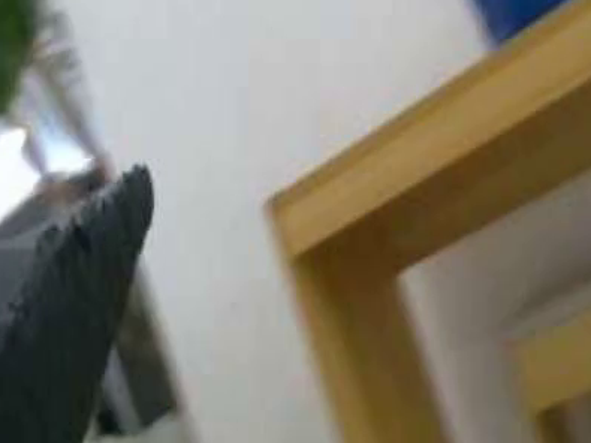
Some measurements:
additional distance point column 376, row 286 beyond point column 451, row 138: 0.44m
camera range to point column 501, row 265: 1.70m
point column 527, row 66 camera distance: 1.19m
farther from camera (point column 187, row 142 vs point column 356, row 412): point column 187, row 142
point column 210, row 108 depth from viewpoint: 2.06m
